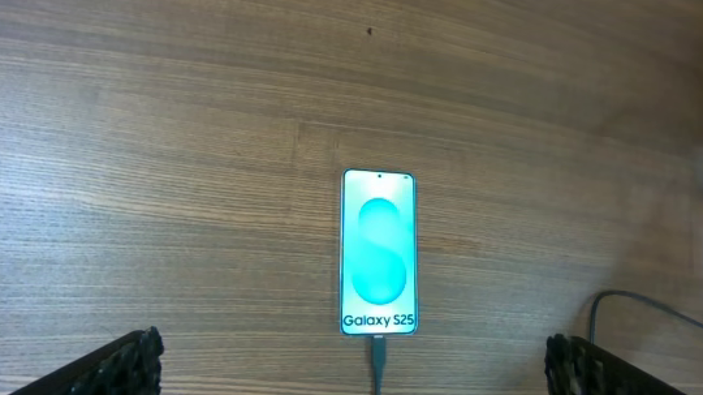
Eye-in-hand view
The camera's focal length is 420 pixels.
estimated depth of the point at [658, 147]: 50 cm
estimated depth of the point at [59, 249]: 32 cm
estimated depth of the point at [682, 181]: 50 cm
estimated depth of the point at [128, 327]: 32 cm
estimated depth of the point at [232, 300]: 34 cm
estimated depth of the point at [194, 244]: 34 cm
